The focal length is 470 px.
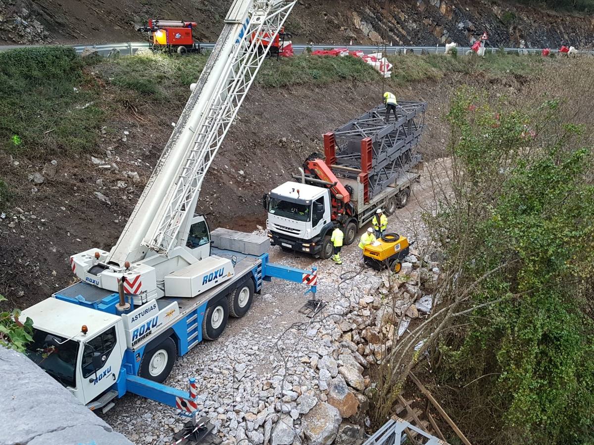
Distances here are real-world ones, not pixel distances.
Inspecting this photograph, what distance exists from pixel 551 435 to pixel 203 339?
7517 mm

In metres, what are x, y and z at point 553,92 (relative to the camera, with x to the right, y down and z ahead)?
(10.28, -5.22, 18.78)

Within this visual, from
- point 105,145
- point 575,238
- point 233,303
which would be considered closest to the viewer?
point 575,238

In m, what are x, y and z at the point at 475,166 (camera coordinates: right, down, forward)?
(3.97, -1.25, 10.44)

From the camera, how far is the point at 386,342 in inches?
424

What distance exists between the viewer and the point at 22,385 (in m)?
2.91

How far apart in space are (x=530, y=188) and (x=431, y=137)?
1849 cm

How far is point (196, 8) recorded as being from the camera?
31406 millimetres

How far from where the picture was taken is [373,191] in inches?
643

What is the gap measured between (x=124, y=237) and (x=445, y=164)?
17133 millimetres

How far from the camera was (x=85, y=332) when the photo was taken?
7.08 meters

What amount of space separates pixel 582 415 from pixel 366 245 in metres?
6.40

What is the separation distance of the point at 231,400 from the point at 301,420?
4.40ft

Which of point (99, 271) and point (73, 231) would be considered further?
point (73, 231)

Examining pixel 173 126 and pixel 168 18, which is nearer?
pixel 173 126

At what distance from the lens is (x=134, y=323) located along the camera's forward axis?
26.2 feet

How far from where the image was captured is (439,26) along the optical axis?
4703 cm

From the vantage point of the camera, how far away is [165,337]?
876 cm

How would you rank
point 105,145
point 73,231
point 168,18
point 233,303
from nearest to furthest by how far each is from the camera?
point 233,303 < point 73,231 < point 105,145 < point 168,18

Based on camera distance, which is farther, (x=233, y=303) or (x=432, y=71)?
(x=432, y=71)

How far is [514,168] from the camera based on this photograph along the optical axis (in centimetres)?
999

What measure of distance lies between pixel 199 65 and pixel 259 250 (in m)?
13.1

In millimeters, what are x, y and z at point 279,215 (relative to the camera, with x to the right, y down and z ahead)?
(-497, -195, 13648)
